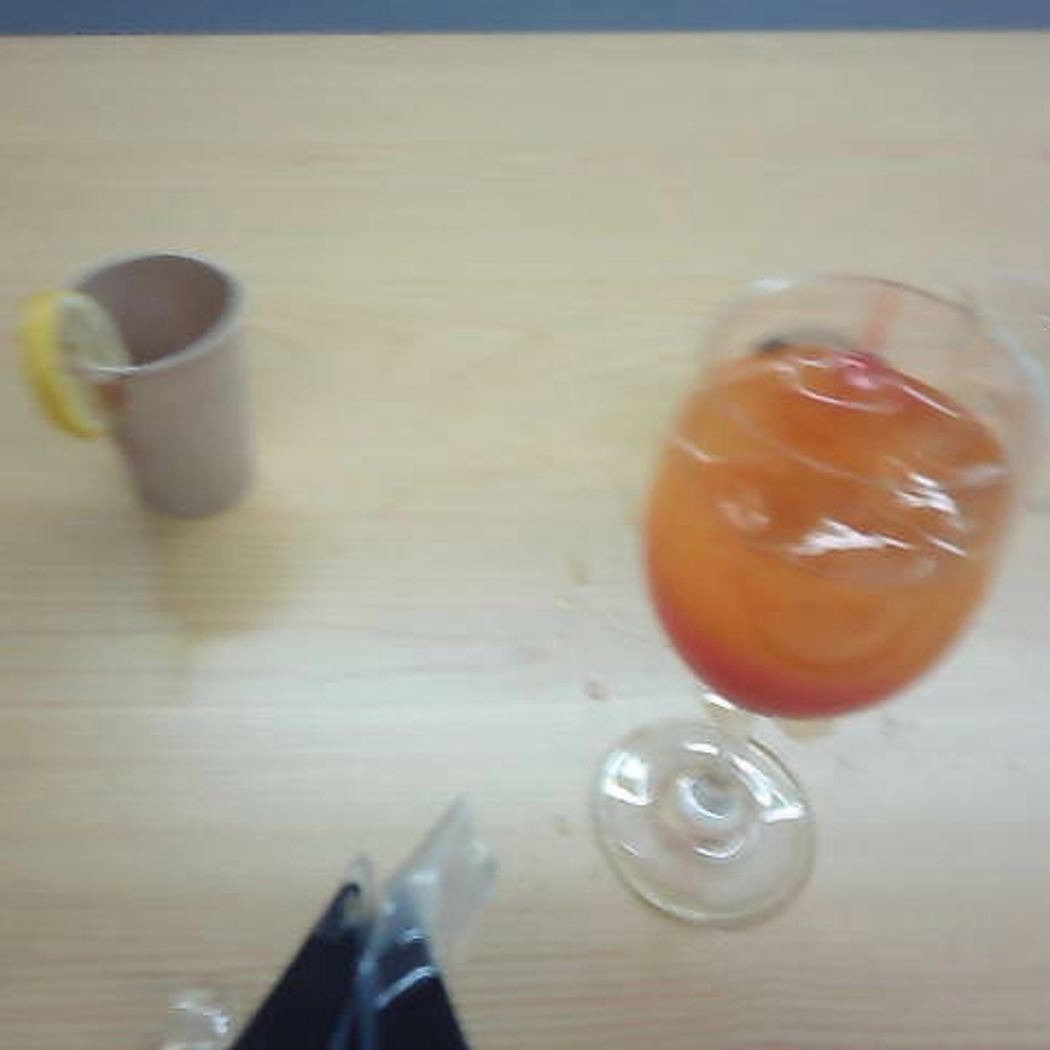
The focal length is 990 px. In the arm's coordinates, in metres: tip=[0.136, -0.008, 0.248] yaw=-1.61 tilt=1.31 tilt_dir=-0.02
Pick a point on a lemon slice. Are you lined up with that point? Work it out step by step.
Lemon slice: pixel (66, 364)
Spot straight below the gripper: below the picture
Error right in the picture ≈ -0.140 m
Error up in the picture ≈ 0.248 m
Picture right, in the arm's axes = (cos(yaw), sin(yaw)) = (cos(-1.61), sin(-1.61)) = (-0.039, -0.999)
Picture up, in the arm's axes = (-sin(yaw), cos(yaw)) = (0.999, -0.039)
Move = error right × picture right + error up × picture up = -0.140 × (-0.039, -0.999) + 0.248 × (0.999, -0.039) = (0.253, 0.130) m
New position = tip + move = (0.136, -0.008) + (0.253, 0.130) = (0.389, 0.122) m
Length of the move = √(0.253² + 0.130²) = 0.284 m
Lined up (within 0.02 m)? 0.284 ≥ 0.02, so no
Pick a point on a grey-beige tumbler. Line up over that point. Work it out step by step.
Grey-beige tumbler: pixel (171, 383)
Spot straight below the gripper: below the picture
Error right in the picture ≈ -0.111 m
Error up in the picture ≈ 0.263 m
Picture right, in the arm's axes = (cos(yaw), sin(yaw)) = (cos(-1.61), sin(-1.61)) = (-0.039, -0.999)
Picture up, in the arm's axes = (-sin(yaw), cos(yaw)) = (0.999, -0.039)
Move = error right × picture right + error up × picture up = -0.111 × (-0.039, -0.999) + 0.263 × (0.999, -0.039) = (0.267, 0.101) m
New position = tip + move = (0.136, -0.008) + (0.267, 0.101) = (0.403, 0.093) m
Length of the move = √(0.267² + 0.101²) = 0.285 m
Lined up before moving (within 0.02 m)? 0.285 ≥ 0.02, so no
